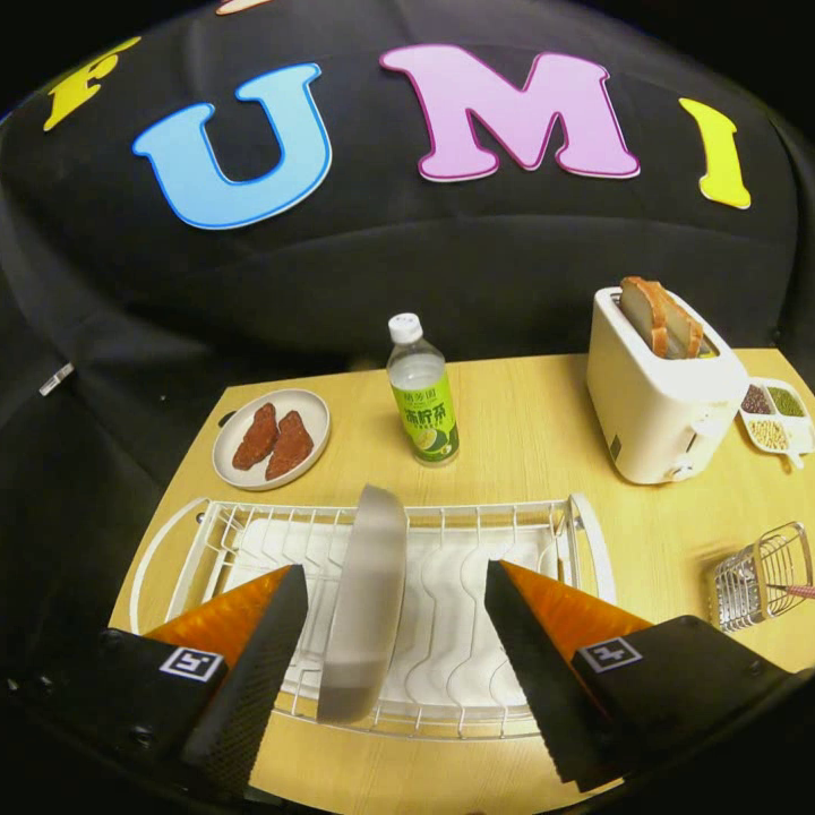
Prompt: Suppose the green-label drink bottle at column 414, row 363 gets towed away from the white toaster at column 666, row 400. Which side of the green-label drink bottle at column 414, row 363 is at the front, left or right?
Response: left

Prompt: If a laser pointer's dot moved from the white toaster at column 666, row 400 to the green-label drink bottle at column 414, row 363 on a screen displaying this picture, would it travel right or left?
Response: left

